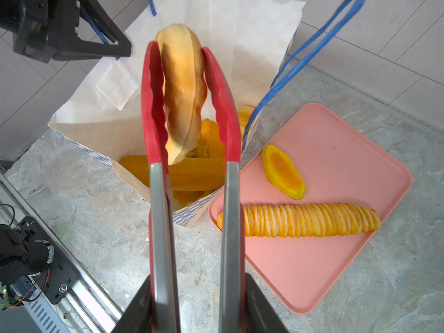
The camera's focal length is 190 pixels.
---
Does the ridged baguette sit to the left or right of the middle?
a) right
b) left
a)
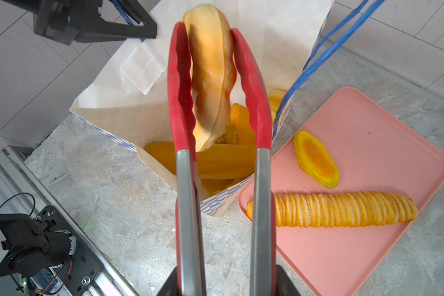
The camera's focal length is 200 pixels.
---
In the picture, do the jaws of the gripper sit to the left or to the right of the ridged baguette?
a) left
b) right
a)
